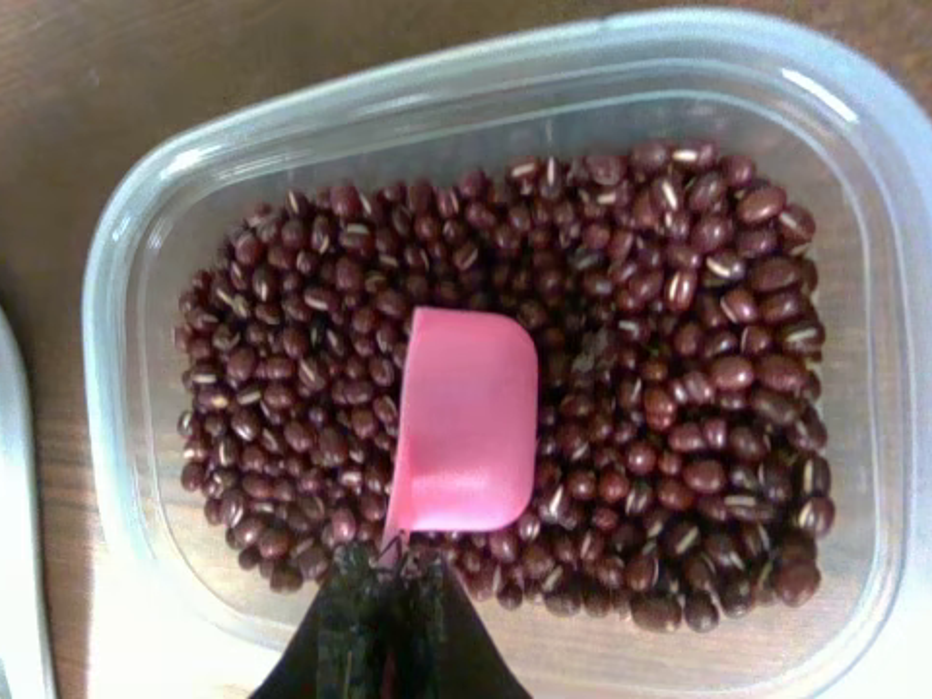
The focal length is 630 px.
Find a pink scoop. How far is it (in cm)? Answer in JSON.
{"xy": [463, 474], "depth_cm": 11.9}
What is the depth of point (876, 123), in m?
0.079
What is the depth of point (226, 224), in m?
0.149
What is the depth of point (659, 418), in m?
0.124
